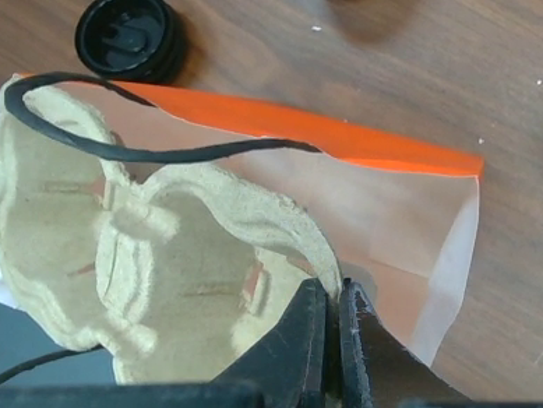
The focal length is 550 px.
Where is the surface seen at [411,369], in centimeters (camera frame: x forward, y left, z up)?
(8.1, -2.1, -2.5)

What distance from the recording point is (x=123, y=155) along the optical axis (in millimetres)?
204

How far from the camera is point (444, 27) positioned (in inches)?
17.38

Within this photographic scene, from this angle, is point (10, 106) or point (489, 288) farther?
point (489, 288)

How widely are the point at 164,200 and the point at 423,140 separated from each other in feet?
1.029

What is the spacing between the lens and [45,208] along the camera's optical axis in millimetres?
271

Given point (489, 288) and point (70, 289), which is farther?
point (489, 288)

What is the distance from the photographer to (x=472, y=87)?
436 millimetres

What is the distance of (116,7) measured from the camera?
522 mm

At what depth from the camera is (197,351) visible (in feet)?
0.687

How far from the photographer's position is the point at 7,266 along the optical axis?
0.257 m

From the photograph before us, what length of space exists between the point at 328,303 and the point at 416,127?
0.366 meters

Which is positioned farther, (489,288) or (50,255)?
(489,288)

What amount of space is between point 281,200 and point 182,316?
0.264 feet

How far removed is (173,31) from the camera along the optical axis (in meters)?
0.499

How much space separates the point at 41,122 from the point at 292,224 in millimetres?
142

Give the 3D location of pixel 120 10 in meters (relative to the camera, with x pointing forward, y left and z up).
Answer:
(0.525, 0.137, 0.177)
